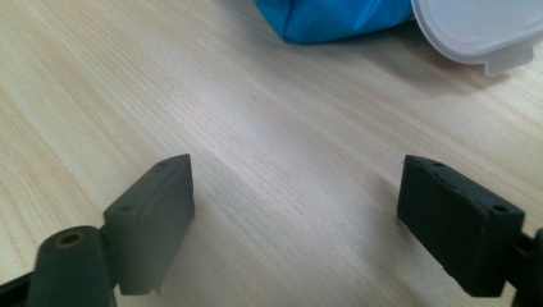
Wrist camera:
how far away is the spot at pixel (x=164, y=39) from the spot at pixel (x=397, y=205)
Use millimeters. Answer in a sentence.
Measured point to point, the spot at pixel (x=397, y=205) and the spot at pixel (x=164, y=39) are 134 mm apart.
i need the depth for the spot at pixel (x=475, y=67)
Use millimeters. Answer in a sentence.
In this image, the depth of the spot at pixel (x=475, y=67) is roughly 136 mm.
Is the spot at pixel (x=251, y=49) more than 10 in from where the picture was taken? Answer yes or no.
no
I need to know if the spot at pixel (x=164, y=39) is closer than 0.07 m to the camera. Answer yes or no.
no
